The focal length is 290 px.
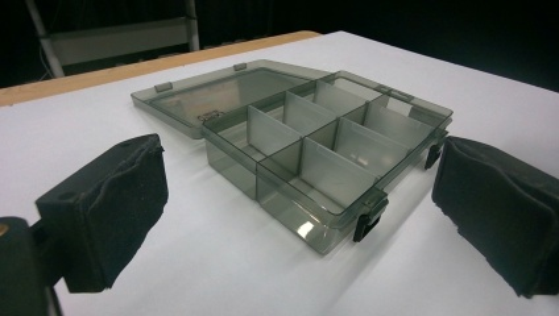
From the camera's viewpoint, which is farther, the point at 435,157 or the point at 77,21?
the point at 77,21

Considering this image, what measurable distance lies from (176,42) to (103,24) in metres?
0.470

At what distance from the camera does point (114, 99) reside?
0.328 meters

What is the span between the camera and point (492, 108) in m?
0.395

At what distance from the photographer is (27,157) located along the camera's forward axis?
237 millimetres

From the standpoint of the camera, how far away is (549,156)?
1.010 feet

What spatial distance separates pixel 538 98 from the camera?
0.441m

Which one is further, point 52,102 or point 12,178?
point 52,102

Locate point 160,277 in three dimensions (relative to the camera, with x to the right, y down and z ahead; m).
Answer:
(-0.069, 0.069, 0.165)

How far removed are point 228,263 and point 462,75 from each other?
51.0 cm

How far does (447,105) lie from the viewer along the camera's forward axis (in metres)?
0.389

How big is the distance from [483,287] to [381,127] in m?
0.151

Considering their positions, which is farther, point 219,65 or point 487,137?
point 219,65

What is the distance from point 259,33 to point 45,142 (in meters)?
2.525

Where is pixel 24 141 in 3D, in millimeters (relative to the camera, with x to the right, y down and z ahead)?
(-227, -15, 253)

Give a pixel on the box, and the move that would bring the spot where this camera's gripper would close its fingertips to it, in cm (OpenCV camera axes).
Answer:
(310,152), offset (1.9, 0.0, 11.1)

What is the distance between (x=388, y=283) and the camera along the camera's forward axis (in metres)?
0.174

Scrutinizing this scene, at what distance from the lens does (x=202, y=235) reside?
19.1 centimetres
